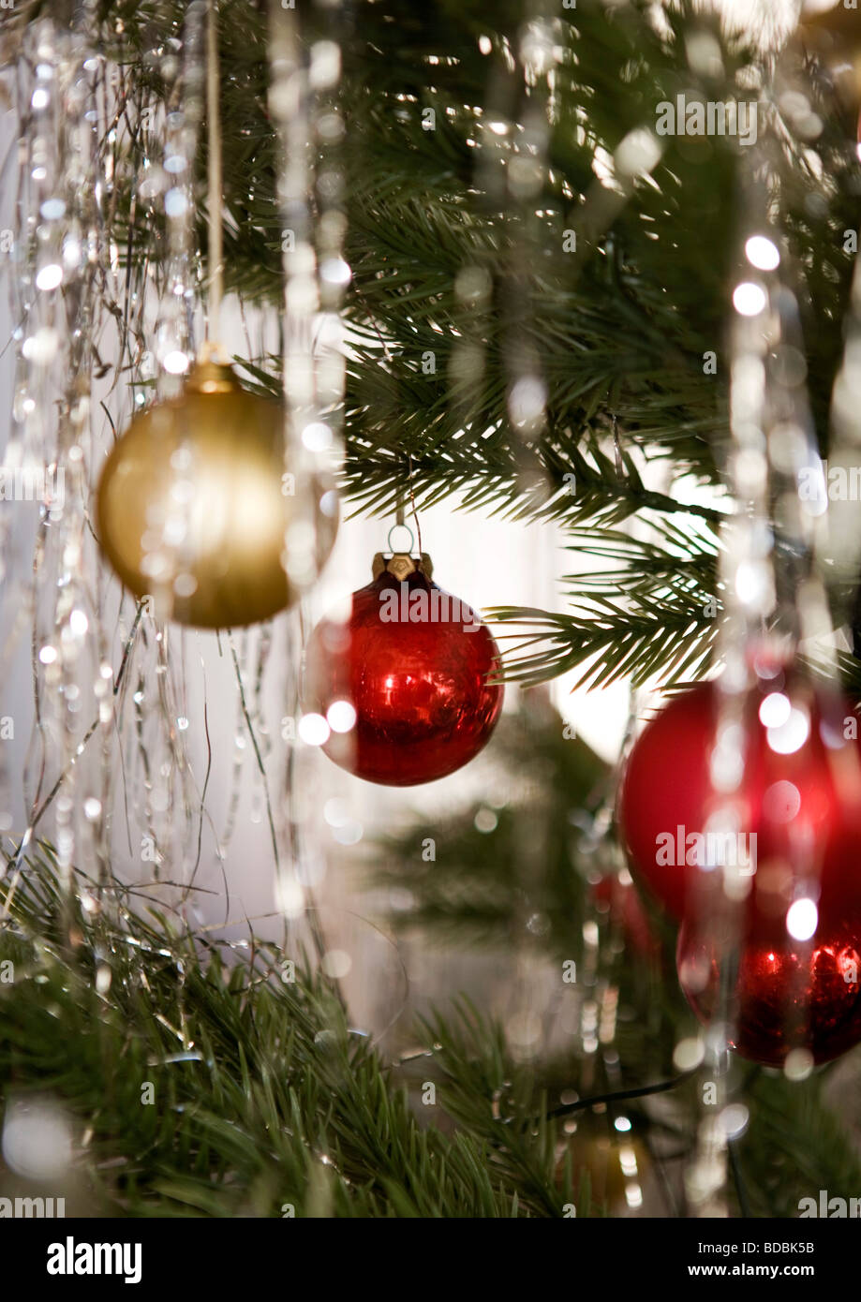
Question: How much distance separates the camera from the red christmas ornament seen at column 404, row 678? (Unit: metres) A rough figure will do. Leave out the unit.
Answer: 0.40

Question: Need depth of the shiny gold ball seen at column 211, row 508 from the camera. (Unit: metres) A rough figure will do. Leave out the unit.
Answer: 0.36

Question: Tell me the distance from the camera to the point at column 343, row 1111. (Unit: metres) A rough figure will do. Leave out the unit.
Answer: 0.35

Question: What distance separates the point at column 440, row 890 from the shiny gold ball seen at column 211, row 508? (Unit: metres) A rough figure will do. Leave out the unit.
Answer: 0.23

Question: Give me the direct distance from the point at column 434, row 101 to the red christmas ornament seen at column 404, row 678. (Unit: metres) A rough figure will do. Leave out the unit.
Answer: 0.15

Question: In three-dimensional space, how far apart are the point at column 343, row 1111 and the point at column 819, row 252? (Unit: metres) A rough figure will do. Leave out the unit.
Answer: 0.23

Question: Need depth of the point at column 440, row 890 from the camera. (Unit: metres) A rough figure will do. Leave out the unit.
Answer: 0.54

